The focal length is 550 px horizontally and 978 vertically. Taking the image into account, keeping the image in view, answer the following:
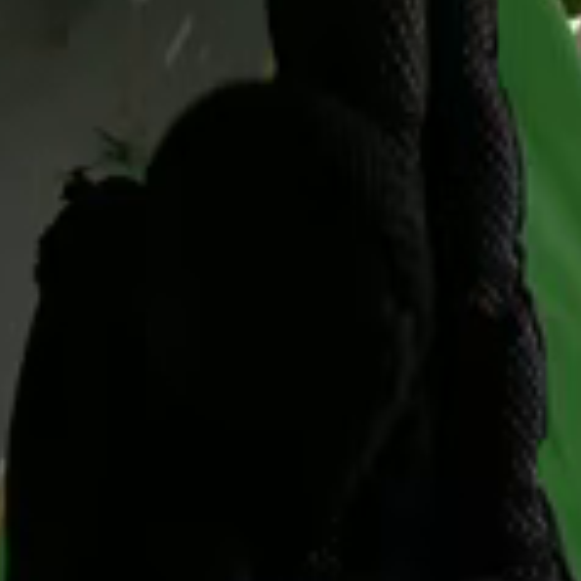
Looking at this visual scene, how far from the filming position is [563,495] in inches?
48.88

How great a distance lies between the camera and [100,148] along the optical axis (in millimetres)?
198

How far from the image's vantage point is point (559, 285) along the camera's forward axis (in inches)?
49.80

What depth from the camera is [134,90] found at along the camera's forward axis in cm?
19.6

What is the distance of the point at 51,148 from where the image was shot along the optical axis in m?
0.169

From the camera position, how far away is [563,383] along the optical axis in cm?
125.0

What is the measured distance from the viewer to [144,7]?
17.0cm
